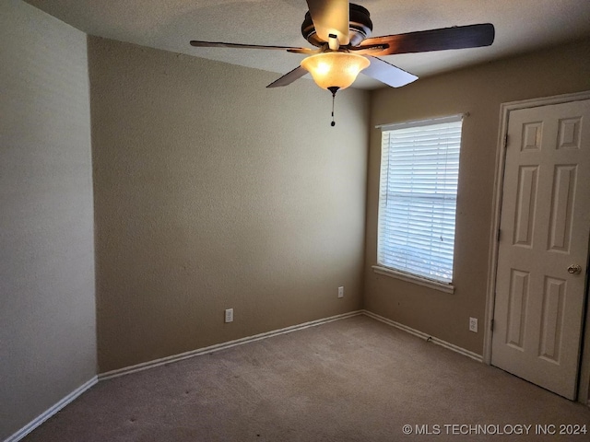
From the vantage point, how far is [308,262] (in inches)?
150

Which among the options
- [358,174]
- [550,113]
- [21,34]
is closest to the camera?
[21,34]

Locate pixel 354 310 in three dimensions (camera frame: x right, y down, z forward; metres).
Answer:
(0.67, 1.02, 4.25)

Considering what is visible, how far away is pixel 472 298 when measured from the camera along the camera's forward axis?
10.6 ft

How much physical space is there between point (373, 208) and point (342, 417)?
7.54 feet

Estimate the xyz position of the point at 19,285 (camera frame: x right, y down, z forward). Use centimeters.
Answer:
(-155, 37, 212)

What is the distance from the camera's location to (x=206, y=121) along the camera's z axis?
10.1 ft

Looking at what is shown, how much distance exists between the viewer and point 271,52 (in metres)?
2.84

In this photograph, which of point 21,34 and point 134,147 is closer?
point 21,34

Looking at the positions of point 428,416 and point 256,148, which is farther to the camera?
point 256,148

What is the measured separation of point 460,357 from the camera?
322 centimetres

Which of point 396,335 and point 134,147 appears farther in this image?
point 396,335

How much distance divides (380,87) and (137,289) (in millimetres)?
2996

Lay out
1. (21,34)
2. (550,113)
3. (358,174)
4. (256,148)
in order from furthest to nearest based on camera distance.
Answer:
(358,174) → (256,148) → (550,113) → (21,34)

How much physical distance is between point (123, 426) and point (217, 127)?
223 centimetres

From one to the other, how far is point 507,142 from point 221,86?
7.63 feet

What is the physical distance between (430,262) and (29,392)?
3.20 metres

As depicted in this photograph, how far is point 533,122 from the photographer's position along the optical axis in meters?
2.76

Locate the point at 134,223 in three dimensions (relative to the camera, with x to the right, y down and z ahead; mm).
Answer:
(-1210, 17, 2828)

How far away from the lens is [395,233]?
3.89 m

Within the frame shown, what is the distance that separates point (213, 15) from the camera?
2.22m

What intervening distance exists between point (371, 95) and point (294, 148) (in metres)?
1.17

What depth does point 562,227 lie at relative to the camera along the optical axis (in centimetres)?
263
